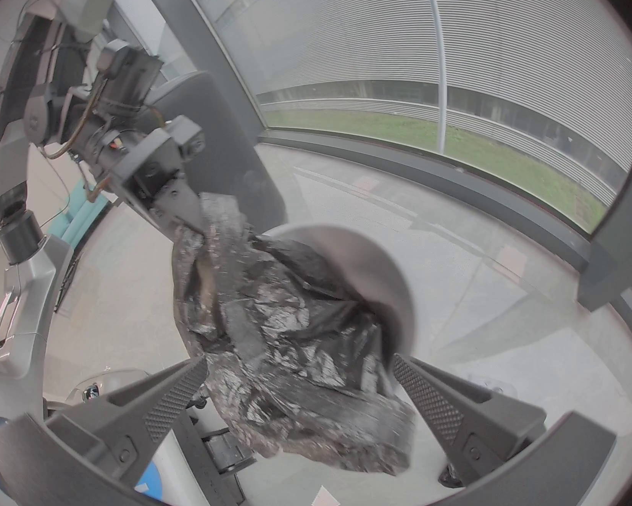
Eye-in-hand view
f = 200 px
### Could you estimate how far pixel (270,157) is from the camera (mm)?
approx. 890 millimeters

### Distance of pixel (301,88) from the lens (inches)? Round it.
approx. 26 inches

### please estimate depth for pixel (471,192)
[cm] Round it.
approx. 43 centimeters

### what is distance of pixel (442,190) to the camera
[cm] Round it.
approx. 49 centimeters

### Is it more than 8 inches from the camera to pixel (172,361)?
yes

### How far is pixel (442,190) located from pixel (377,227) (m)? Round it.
approx. 0.23 meters

